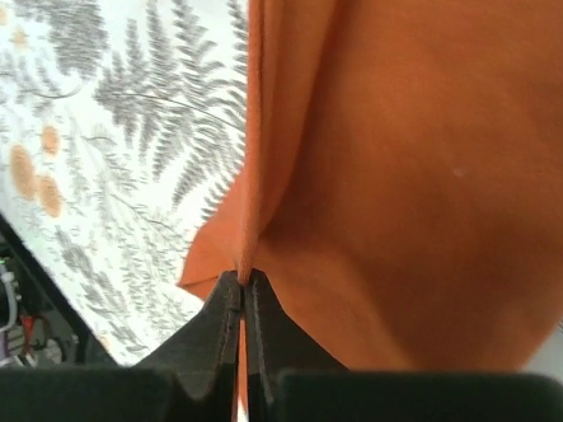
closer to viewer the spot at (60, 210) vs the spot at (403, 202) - the spot at (403, 202)
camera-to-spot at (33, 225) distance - 35 centimetres
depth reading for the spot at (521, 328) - 14 centimetres
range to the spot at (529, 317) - 14 centimetres
